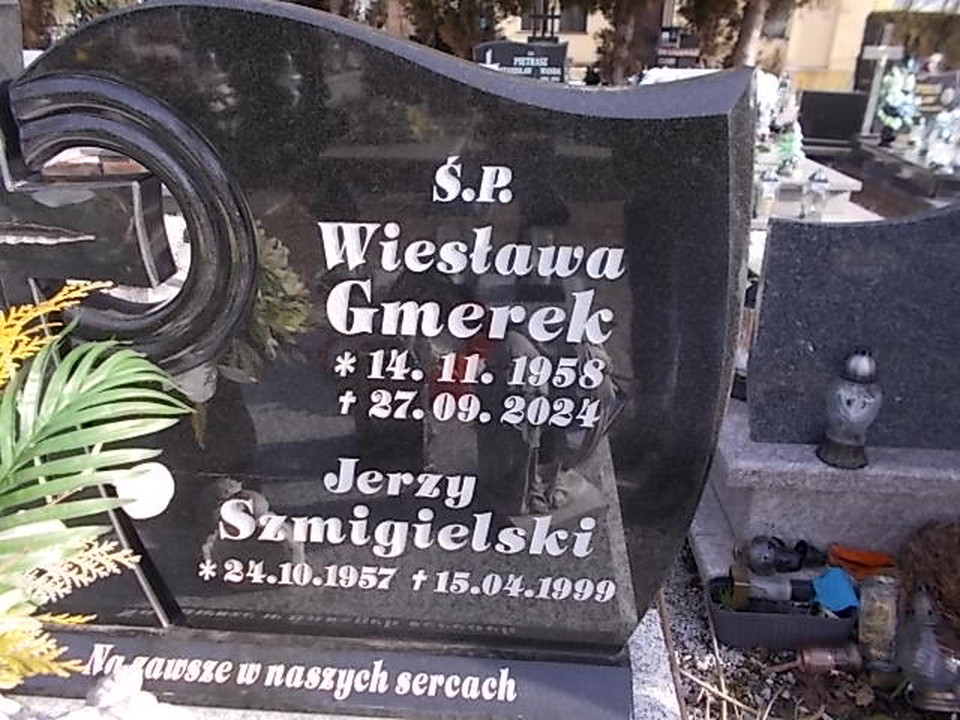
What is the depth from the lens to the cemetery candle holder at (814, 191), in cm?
375.0
